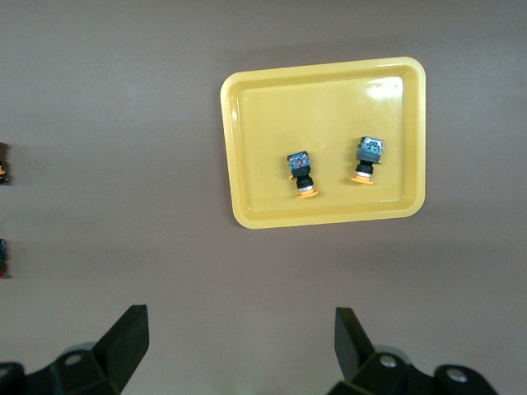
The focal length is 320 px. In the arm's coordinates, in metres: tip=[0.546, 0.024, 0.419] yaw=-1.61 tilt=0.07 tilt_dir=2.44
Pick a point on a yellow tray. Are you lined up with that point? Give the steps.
Yellow tray: pixel (263, 132)
Spot straight below the gripper: (266, 192)
Gap right in the image ≈ -0.004 m
Gap up in the image ≈ 0.108 m
Image right, in the arm's axes = (cos(yaw), sin(yaw)) = (cos(-1.61), sin(-1.61)) = (-0.039, -0.999)
Image up, in the arm's axes = (-sin(yaw), cos(yaw)) = (0.999, -0.039)
Move = gap right × image right + gap up × image up = -0.004 × (-0.039, -0.999) + 0.108 × (0.999, -0.039) = (0.108, 0.000) m
Target = tip + move = (0.546, 0.024) + (0.108, 0.000) = (0.654, 0.024) m
Length of the move = √(0.108² + 0.000²) = 0.108 m
Lined up (within 0.02 m)? 0.108 ≥ 0.02, so no
